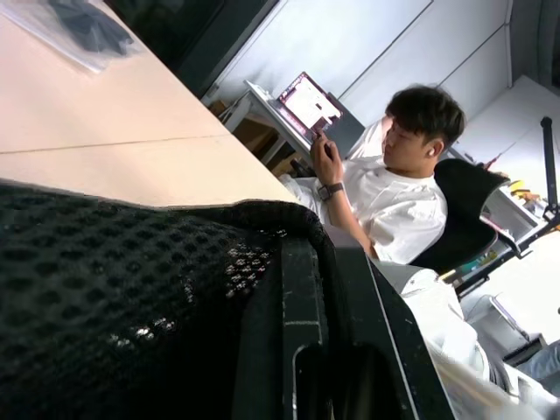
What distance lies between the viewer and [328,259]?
7.6 centimetres

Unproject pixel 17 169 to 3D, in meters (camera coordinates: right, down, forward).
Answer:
(-0.197, -0.033, 0.257)

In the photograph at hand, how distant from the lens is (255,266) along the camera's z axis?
0.09m

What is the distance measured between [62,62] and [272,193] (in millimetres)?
385

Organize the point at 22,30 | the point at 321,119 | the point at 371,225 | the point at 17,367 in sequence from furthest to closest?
the point at 321,119 → the point at 371,225 → the point at 22,30 → the point at 17,367

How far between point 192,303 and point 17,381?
38 millimetres

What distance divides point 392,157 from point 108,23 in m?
0.77

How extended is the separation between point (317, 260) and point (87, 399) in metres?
0.06

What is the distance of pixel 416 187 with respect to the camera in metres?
0.97

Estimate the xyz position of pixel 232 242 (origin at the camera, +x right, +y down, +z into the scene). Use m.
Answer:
(-0.013, 0.008, 0.091)

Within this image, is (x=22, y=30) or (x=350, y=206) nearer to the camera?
(x=22, y=30)

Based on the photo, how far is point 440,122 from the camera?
0.94 metres

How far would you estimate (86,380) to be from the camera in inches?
2.97

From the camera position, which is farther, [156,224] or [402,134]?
[402,134]

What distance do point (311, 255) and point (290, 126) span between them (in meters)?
1.48

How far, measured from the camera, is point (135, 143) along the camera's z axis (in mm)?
409

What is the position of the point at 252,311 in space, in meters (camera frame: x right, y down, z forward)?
(-0.005, 0.019, 0.065)

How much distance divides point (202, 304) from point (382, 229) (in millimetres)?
913

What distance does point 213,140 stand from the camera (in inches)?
23.92

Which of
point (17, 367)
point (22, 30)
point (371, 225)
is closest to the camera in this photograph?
point (17, 367)

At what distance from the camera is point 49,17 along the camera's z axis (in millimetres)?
465

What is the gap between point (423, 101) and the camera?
3.100 ft

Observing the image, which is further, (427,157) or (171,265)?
(427,157)
